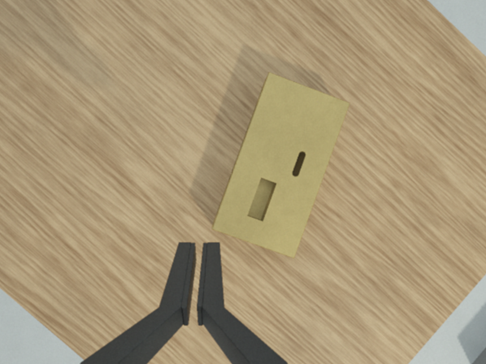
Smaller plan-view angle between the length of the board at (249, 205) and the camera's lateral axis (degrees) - 70°
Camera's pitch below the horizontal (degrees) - 84°
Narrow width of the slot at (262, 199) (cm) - 1.0 cm
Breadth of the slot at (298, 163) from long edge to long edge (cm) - 0.4 cm
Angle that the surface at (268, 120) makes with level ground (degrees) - 0°
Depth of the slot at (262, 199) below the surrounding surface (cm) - 0.9 cm
